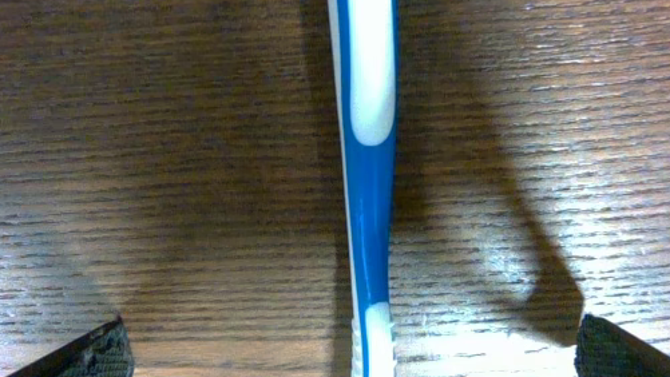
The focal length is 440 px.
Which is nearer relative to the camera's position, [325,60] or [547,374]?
[325,60]

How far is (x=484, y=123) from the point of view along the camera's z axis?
8.1 cm

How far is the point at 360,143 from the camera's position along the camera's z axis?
7.3 cm

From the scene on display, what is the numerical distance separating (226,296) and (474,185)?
0.186 ft

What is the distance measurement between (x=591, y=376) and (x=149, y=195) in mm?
93

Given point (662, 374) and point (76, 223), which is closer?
point (662, 374)

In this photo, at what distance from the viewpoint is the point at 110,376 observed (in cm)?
8.3

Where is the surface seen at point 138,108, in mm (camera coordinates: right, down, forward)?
(-36, -15, 79)

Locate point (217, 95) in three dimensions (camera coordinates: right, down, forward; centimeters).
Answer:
(-2.1, -1.7, 7.8)

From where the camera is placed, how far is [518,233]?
0.090 meters

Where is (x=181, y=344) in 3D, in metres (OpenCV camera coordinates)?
(-0.035, 0.035, 0.098)

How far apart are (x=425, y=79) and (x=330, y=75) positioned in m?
0.017

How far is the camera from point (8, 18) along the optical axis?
0.239 ft

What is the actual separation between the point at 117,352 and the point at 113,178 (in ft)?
0.114

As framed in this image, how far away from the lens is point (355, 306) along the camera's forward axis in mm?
90

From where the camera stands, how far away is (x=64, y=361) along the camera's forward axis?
74 millimetres

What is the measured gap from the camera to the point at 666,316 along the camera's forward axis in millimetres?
98

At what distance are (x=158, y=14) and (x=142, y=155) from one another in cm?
2.6

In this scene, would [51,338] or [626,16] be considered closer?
[626,16]

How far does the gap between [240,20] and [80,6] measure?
0.027 meters

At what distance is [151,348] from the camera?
0.098m
